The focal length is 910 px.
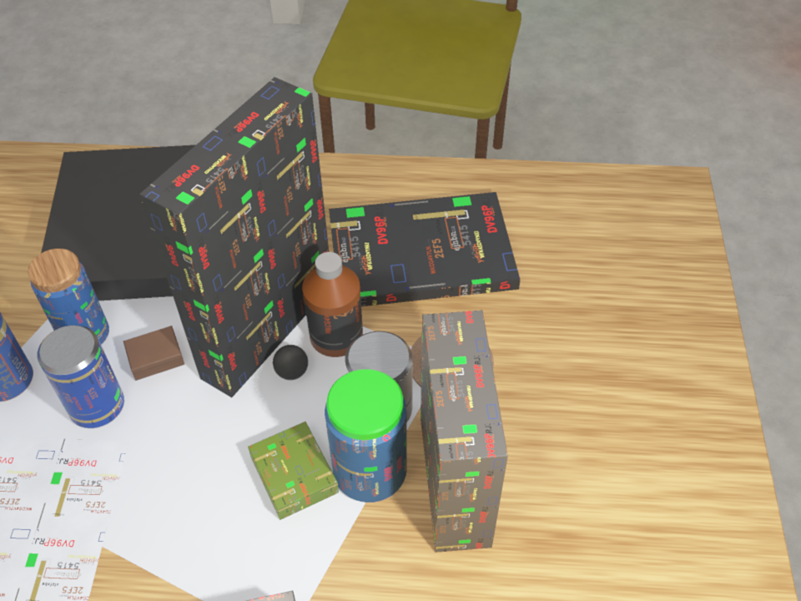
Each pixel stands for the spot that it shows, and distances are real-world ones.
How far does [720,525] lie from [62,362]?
0.731 metres

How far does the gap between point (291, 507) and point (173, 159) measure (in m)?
0.560

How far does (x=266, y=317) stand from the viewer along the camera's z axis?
1.079m

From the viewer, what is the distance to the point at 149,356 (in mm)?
1102

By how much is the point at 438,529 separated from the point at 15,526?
463mm

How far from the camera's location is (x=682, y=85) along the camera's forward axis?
9.220 feet

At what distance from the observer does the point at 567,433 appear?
106.1cm

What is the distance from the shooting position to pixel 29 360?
1.130 m

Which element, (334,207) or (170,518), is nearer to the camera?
(170,518)

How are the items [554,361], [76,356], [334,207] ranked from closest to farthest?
[76,356], [554,361], [334,207]

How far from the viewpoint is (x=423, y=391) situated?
38.67 inches

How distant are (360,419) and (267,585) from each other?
8.35 inches

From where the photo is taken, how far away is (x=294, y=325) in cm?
115.4

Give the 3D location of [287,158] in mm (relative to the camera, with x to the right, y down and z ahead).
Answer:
(-119, -150, 963)

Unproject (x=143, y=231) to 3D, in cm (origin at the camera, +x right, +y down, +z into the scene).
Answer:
(-33.9, -9.1, 120.7)

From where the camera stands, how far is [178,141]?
2673mm

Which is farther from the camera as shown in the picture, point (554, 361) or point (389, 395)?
point (554, 361)
